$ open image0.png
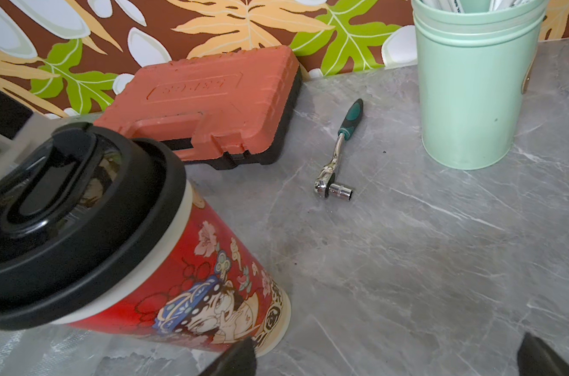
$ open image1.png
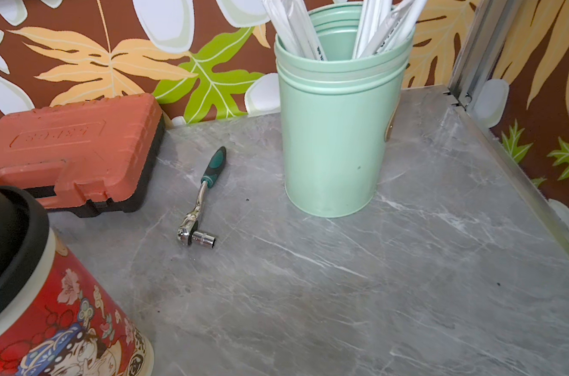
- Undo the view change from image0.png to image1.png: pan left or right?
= left
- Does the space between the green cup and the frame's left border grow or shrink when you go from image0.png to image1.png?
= shrink
